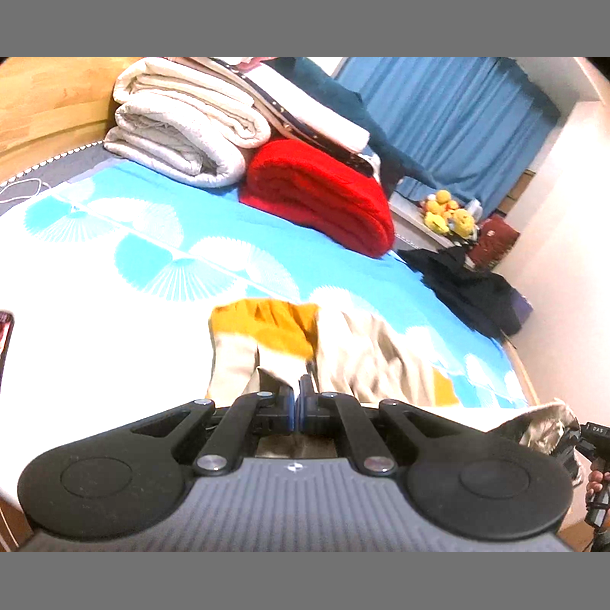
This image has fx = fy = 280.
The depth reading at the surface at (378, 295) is 86.3 centimeters.
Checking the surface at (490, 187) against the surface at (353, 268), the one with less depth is the surface at (353, 268).
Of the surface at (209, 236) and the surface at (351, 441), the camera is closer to the surface at (351, 441).
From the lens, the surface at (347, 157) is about 86.7 centimeters away.
